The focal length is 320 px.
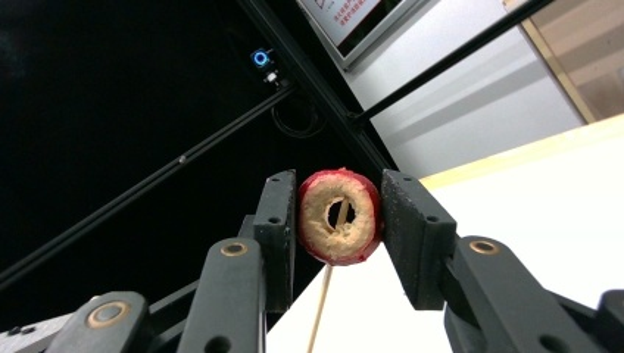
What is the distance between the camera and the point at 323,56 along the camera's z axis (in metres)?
1.536

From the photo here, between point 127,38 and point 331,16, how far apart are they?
0.922m

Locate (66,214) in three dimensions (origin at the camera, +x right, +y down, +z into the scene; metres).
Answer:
(-0.798, 0.124, 1.036)

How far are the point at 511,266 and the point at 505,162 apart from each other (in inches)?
18.48

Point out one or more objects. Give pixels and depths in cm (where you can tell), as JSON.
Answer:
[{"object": "red ring-shaped fruit slice", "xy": [317, 221]}, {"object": "skewer", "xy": [318, 312], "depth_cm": 42.4}]

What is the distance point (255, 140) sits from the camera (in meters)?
1.436

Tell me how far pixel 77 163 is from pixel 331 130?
1056 millimetres

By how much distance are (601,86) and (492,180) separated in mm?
1185

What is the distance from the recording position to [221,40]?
142.3cm

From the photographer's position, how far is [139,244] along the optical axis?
3.693ft

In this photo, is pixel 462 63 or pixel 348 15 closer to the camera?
pixel 462 63

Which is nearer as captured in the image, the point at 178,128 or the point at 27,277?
the point at 27,277

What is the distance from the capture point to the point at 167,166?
1.185 meters

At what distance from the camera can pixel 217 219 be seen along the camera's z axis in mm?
1287

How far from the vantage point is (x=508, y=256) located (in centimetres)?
6.5

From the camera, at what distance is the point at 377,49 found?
5.082ft

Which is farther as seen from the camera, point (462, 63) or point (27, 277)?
point (462, 63)

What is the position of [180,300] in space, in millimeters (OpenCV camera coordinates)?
(-26, 25, 64)
